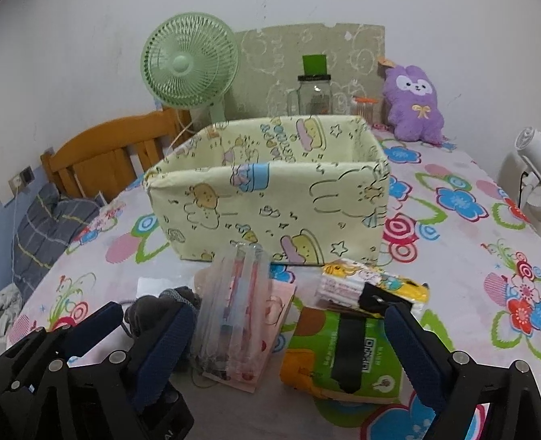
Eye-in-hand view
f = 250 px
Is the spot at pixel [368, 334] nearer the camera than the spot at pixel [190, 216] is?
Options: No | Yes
Yes
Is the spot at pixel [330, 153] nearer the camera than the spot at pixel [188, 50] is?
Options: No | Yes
Yes
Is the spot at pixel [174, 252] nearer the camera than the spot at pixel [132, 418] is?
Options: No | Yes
No
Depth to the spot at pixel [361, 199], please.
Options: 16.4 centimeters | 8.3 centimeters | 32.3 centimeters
16.4 centimeters
